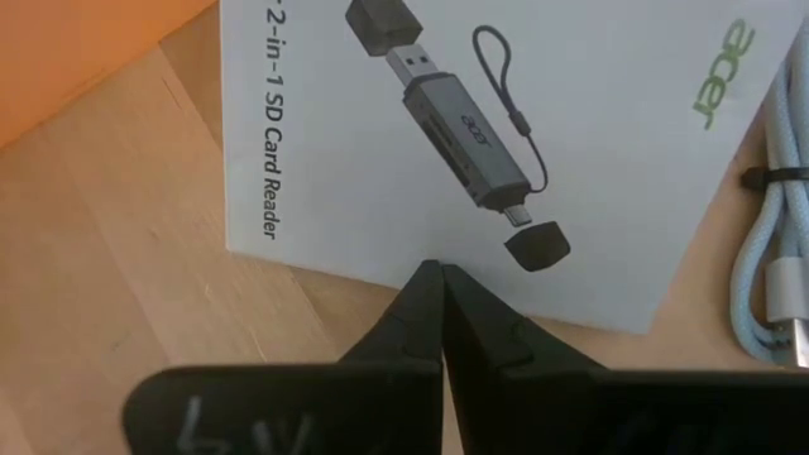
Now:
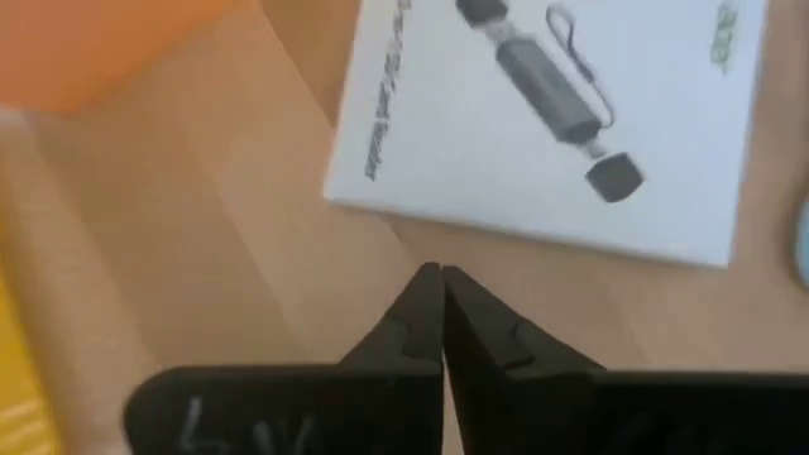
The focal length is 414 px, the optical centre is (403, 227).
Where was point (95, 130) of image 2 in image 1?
out of view
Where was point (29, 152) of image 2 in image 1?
out of view
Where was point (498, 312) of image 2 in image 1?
on the gripper
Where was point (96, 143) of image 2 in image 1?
out of view
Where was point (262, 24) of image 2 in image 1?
[149, 41]
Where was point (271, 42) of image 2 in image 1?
[159, 61]
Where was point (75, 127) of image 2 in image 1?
out of view
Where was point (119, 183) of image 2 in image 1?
out of view
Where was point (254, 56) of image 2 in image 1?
[140, 77]
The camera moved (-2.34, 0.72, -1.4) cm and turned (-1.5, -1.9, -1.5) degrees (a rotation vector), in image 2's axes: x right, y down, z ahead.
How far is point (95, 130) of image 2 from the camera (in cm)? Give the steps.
Same point in image 1: out of view, so can't triangulate
Estimated depth ≈ 14.0 cm
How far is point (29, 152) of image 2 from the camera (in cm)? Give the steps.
Same point in image 1: out of view, so can't triangulate
Estimated depth ≈ 14.1 cm
